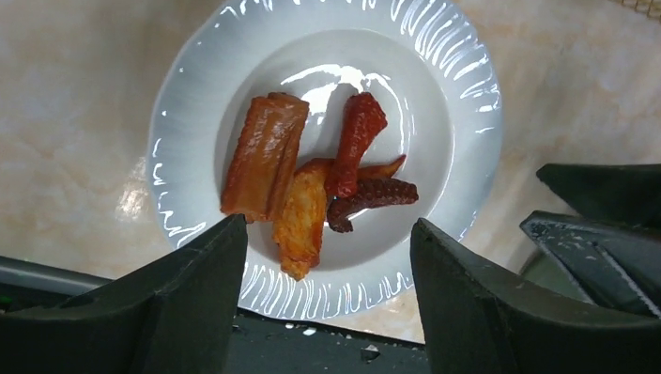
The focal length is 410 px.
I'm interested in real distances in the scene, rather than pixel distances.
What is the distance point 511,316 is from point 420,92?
0.20 metres

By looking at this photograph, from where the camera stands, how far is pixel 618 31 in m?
0.31

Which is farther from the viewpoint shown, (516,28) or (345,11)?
(516,28)

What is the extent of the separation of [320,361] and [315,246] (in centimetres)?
13.5

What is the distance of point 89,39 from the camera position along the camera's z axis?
20.1 cm

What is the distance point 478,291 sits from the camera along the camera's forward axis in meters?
0.08

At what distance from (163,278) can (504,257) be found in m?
0.34

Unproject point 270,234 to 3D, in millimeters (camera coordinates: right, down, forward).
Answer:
(-36, 28, 242)

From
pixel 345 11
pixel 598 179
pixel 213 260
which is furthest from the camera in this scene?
pixel 598 179

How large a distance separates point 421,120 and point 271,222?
117 mm

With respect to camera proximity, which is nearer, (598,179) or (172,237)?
(172,237)

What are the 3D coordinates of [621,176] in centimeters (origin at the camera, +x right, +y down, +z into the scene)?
(18.5, -0.7, 25.8)

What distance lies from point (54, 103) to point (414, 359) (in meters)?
0.34

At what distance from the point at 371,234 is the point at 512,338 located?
213 millimetres

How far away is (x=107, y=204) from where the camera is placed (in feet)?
0.76

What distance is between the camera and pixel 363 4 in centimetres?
20.3

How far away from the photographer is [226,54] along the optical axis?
18.9 cm

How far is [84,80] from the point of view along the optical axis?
20.6 centimetres

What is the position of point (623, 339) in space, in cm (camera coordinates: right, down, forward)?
(3.2, 1.7, 4.5)

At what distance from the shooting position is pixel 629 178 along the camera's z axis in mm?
255

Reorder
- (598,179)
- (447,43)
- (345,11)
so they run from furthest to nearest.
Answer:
(598,179)
(447,43)
(345,11)

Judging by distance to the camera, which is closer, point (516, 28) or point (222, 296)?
point (222, 296)

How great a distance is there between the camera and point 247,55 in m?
0.19
